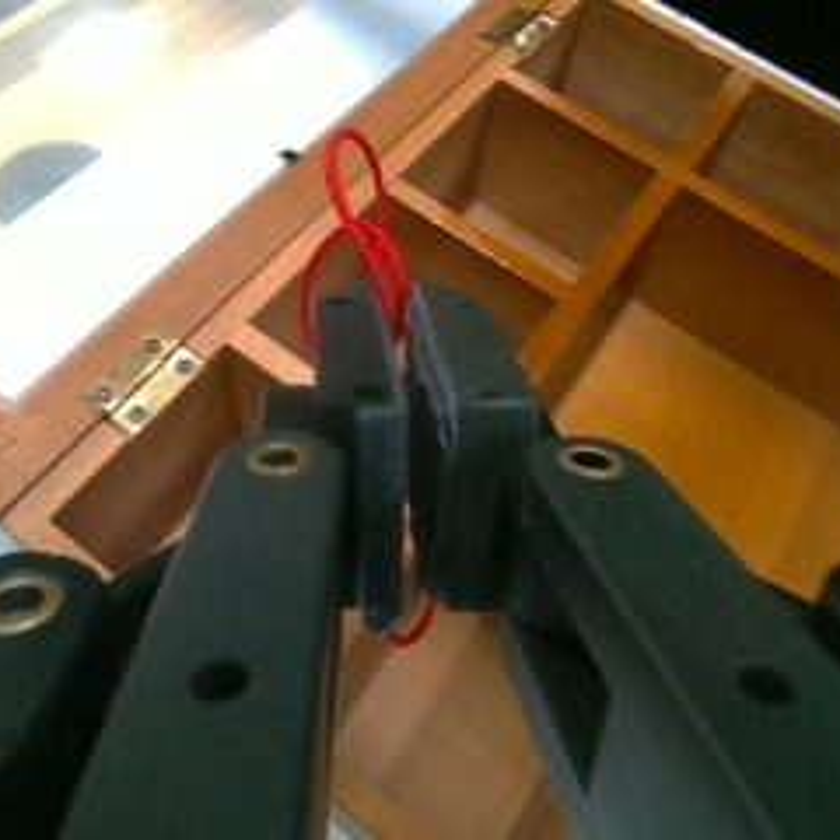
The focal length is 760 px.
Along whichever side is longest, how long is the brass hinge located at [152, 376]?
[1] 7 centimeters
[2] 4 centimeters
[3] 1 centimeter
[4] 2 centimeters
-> [4] 2 centimeters
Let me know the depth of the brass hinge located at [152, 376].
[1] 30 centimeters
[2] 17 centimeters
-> [2] 17 centimeters
